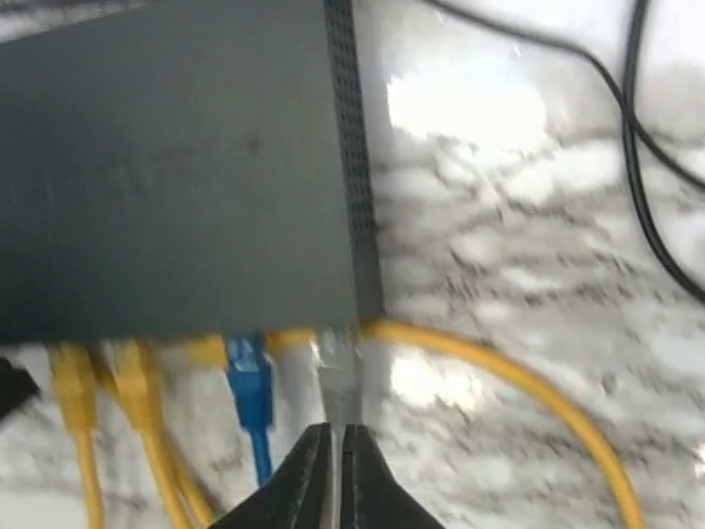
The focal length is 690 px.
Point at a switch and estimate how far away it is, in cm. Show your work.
Location: (135, 170)
Edge pixels: (121, 13), (154, 338)
Size in pixels = sqrt((154 - 121)^2 + (338 - 13)^2) = 327 px
True size ≈ 9.6 cm
Depth = focal length * true size / size in pixels = 690 * 9.6 / 327 = 20.3 cm
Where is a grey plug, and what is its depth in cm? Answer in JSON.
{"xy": [337, 360], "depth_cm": 20.7}
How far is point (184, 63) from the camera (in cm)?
19.4
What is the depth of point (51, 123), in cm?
21.1
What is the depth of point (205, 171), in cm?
19.8
